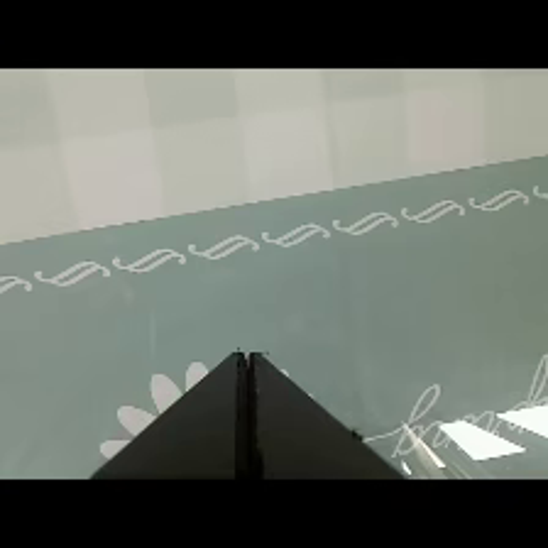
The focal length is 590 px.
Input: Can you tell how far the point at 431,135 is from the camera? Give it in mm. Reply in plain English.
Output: From where the picture was taken, the point at 431,135 is about 280 mm away.
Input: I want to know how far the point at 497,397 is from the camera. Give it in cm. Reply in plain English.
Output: The camera is separated from the point at 497,397 by 32.0 cm.
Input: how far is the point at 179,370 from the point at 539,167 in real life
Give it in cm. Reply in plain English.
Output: The straight-line distance between the point at 539,167 and the point at 179,370 is 20.5 cm.
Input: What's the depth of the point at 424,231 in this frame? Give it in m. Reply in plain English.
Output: The point at 424,231 has a depth from the camera of 0.291 m.
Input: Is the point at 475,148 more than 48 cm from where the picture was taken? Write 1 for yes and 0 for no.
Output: 0
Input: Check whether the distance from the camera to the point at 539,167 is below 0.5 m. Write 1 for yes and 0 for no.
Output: 1
